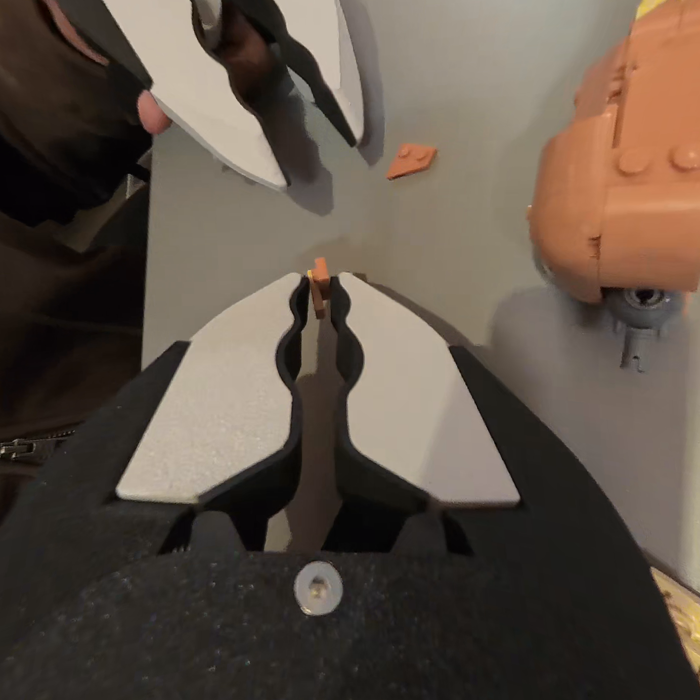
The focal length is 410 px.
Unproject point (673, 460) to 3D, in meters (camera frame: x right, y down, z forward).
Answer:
(0.079, 0.026, 0.111)

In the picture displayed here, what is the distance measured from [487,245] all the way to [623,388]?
58 mm

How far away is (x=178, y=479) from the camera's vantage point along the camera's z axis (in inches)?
2.64

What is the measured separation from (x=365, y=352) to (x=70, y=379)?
239 mm

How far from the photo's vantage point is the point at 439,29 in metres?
0.164

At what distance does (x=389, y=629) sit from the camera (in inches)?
2.02

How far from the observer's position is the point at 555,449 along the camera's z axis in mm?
78

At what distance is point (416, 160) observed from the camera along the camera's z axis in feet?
0.518

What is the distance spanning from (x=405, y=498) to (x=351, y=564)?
1.7 cm

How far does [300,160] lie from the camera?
0.644 ft

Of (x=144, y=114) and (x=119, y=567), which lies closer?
(x=119, y=567)

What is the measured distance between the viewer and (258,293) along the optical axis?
0.365 feet

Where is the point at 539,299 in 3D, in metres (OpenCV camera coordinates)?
(0.059, -0.017, 0.131)

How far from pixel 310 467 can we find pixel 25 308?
214 mm

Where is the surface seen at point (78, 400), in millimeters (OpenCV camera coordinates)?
(-171, 31, 248)

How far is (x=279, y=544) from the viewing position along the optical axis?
16.9 cm

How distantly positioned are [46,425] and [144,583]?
0.235 m

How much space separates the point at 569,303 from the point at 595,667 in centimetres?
9.8

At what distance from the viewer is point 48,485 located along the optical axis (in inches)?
2.53
